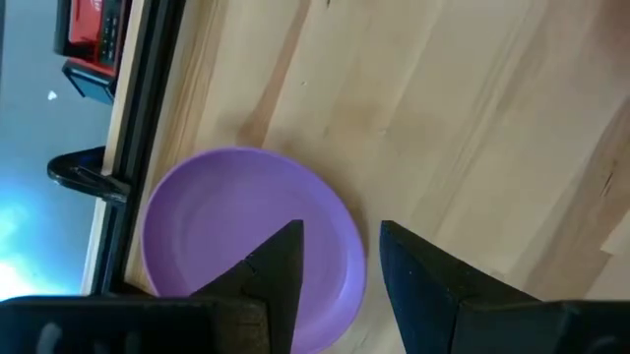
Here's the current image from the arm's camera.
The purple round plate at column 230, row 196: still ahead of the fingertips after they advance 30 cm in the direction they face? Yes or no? no
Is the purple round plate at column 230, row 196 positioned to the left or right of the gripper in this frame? left
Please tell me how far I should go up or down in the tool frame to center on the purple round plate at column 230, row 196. down by 5.3 cm
